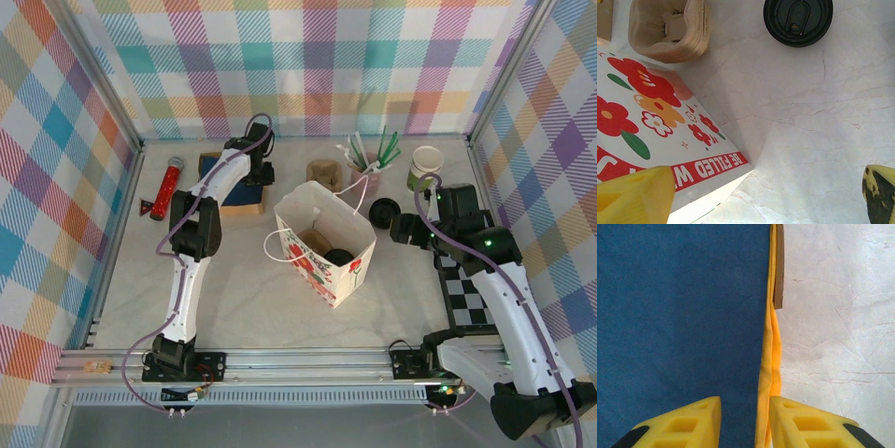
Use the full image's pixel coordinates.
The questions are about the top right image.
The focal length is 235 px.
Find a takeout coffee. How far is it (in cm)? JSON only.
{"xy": [797, 9], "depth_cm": 31.9}
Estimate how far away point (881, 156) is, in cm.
28.7
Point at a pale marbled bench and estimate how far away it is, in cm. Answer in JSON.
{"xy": [832, 124], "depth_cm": 31.0}
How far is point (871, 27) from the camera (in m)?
0.317
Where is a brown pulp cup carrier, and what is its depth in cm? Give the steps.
Pixel: (665, 10)
Endpoints: (632, 1), (706, 5)
Span in pixels = √((706 − 632)² + (5 − 1)²) = 74 px
Real span ≈ 10.8 cm
Distance = focal length × real span ÷ span in pixels = 235 × 10.8 ÷ 74 = 34.3 cm
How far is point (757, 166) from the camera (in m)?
0.328
